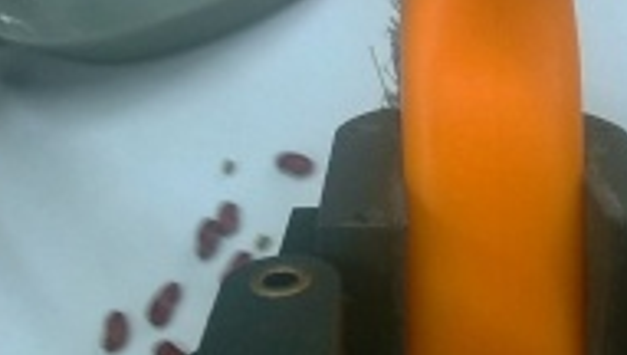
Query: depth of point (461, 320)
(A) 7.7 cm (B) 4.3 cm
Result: A
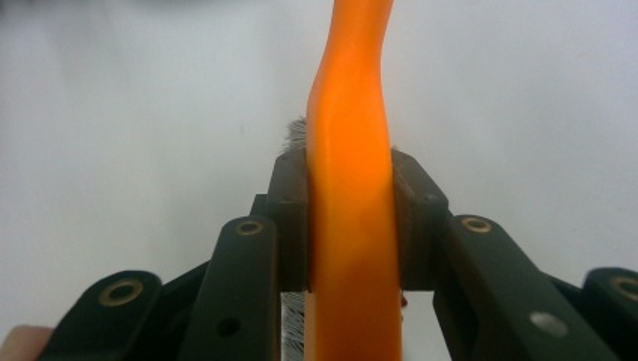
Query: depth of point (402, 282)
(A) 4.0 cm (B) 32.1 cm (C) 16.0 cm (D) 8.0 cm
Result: D
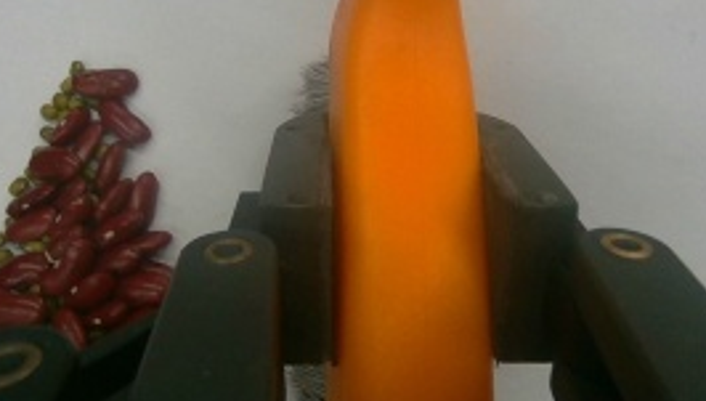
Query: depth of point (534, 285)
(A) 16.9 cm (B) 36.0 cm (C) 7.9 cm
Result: C
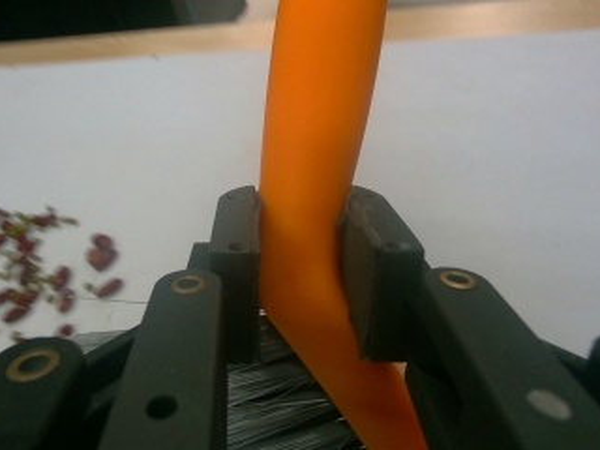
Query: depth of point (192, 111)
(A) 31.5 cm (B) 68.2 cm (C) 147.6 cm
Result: A
